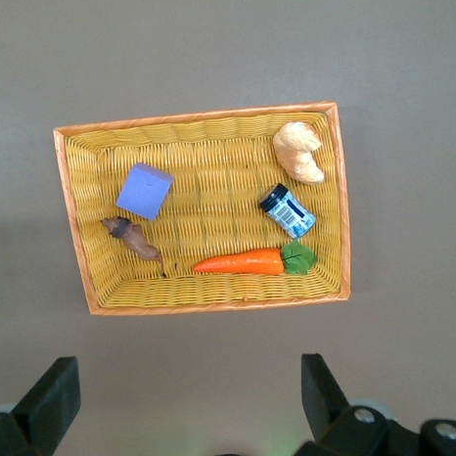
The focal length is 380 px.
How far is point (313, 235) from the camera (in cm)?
58.1
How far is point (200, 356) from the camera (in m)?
0.645
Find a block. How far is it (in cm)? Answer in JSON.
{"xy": [148, 184], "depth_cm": 53.2}
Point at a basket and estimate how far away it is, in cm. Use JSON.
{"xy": [217, 155], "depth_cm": 58.2}
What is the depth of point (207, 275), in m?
0.611
